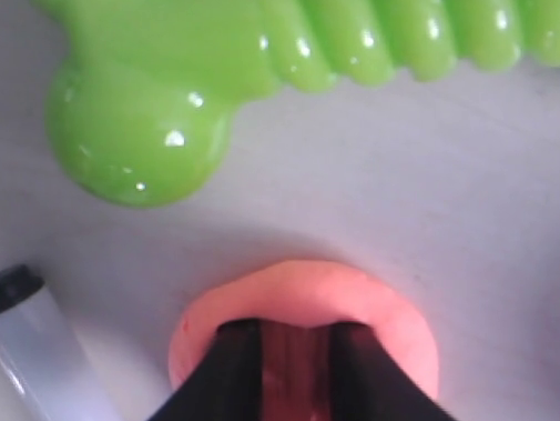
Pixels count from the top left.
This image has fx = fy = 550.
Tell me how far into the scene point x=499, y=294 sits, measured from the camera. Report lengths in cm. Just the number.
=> 11.7
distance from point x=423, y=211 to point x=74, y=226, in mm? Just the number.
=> 75
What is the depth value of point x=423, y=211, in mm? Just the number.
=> 112
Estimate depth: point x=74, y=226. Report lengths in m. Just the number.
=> 0.120
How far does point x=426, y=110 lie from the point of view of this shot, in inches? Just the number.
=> 4.2
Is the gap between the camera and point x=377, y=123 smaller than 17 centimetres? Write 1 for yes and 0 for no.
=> 1
